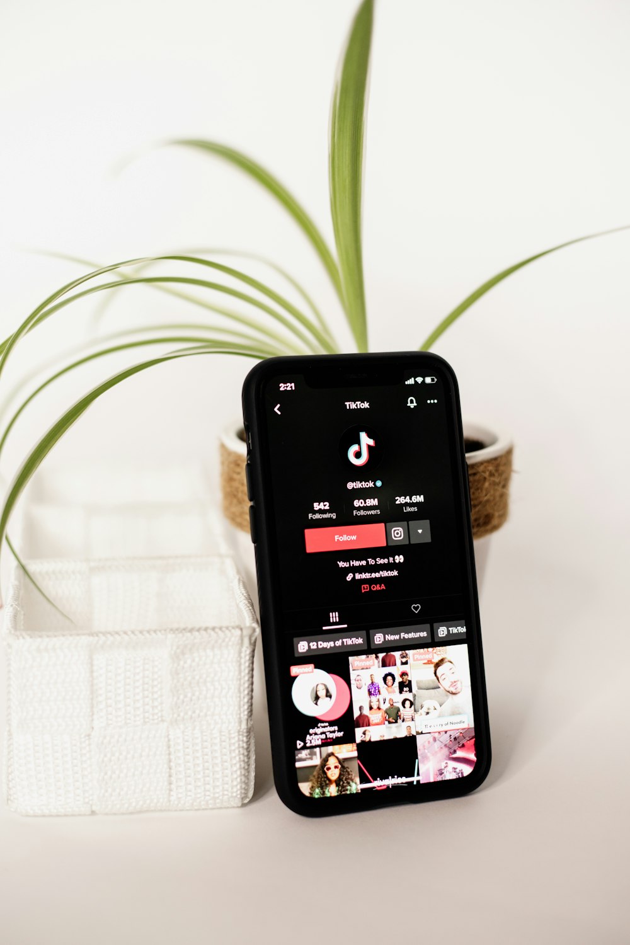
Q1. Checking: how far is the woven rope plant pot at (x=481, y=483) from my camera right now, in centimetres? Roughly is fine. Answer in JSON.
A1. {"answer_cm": 52}

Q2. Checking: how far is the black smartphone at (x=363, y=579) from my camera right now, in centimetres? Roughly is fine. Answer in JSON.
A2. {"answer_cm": 44}

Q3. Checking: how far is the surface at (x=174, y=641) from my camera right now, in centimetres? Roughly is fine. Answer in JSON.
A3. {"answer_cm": 42}

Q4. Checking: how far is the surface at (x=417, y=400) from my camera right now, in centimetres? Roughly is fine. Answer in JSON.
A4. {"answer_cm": 45}

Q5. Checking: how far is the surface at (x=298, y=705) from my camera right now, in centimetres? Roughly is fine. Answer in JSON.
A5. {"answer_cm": 43}

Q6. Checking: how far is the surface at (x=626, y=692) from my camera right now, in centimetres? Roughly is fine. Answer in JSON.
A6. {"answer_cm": 50}

